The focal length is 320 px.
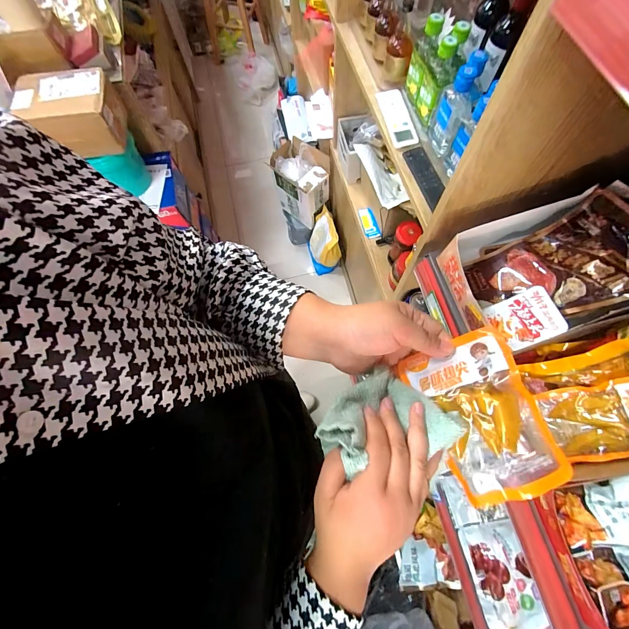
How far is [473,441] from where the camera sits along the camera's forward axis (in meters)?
0.301

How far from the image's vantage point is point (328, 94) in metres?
1.135

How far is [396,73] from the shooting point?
612 mm

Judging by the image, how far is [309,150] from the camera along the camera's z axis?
4.186 ft

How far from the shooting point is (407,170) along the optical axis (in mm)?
561

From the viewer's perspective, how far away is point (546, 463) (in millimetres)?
287

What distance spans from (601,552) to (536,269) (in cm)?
35.1

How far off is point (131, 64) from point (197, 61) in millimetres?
1269

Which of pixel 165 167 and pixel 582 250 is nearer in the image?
pixel 582 250

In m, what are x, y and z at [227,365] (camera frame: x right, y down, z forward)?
(-0.068, 0.040, 0.251)

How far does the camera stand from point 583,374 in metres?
0.392

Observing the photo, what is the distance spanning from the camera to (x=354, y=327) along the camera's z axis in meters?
0.281

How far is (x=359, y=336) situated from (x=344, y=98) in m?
0.871

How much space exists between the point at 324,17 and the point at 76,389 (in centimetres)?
131.0

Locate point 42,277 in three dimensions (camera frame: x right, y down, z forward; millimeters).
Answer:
(-138, -19, 162)

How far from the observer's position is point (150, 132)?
0.907 metres

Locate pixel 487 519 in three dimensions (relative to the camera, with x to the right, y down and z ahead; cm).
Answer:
(37.9, 44.8, 69.4)

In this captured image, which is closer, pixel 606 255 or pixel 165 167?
pixel 606 255

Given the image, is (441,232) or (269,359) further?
(441,232)

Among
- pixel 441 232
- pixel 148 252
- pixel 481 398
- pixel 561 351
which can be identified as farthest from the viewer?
pixel 441 232

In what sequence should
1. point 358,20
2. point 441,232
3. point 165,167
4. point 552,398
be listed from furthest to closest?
point 165,167
point 358,20
point 441,232
point 552,398

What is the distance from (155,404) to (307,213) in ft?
4.379

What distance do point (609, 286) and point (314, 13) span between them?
1183mm
